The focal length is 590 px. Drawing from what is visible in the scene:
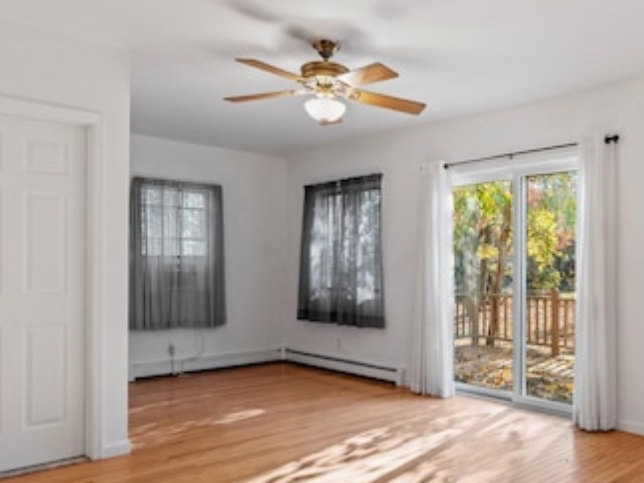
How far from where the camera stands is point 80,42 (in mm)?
4168

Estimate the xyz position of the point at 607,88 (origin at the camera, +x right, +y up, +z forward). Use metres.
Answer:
(2.21, 1.19, 4.30)

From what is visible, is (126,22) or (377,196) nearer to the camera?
(126,22)

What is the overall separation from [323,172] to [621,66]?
3909 millimetres

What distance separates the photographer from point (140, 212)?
6.86 meters

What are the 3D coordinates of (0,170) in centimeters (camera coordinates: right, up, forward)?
(-184, 40, 397)

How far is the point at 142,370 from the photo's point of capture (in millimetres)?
6870

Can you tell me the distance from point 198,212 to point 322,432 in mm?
3549

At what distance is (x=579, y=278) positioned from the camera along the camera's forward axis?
435 centimetres

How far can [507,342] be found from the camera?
17.0 ft

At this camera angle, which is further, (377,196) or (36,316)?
(377,196)

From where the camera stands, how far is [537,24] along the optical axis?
11.1 ft

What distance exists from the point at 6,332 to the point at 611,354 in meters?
4.04

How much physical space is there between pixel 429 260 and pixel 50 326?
309 cm

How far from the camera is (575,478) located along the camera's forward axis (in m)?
3.17

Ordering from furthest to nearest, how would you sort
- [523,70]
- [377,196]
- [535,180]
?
[377,196] > [535,180] > [523,70]

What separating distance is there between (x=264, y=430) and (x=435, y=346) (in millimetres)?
1817

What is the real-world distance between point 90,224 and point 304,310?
11.2ft

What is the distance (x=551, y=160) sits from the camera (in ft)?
15.5

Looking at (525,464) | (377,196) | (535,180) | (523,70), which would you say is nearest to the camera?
(525,464)

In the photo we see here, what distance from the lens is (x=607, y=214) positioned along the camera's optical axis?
4.19 metres

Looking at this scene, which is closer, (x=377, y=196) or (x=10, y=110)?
(x=10, y=110)

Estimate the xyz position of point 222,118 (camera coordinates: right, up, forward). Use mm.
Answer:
(-888, 1151, 5997)
